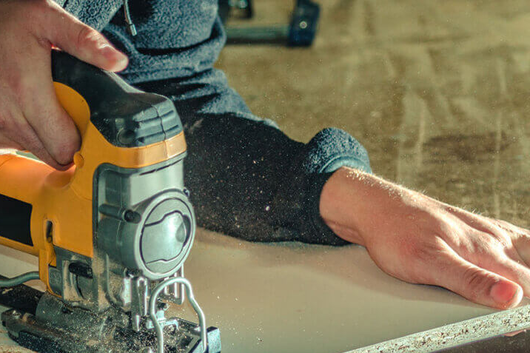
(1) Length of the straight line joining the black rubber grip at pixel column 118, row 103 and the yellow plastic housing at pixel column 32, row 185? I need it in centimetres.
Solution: 10.7
